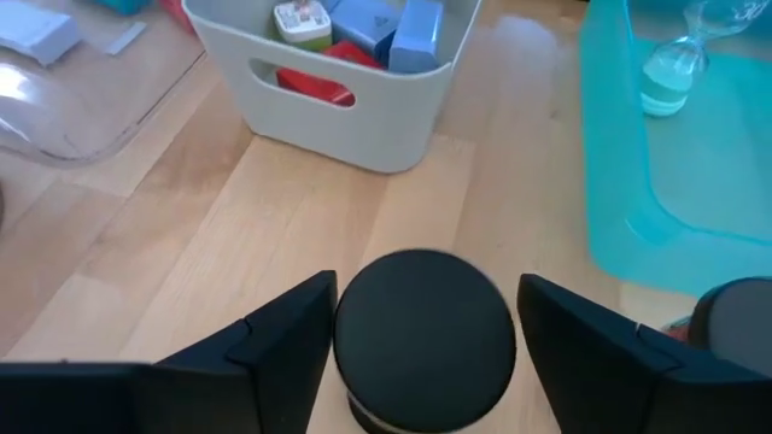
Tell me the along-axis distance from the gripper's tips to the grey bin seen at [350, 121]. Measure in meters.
0.115

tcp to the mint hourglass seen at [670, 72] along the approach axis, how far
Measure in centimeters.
19.0

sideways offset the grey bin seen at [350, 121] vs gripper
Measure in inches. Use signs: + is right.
-1.2

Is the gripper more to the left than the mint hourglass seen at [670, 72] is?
yes

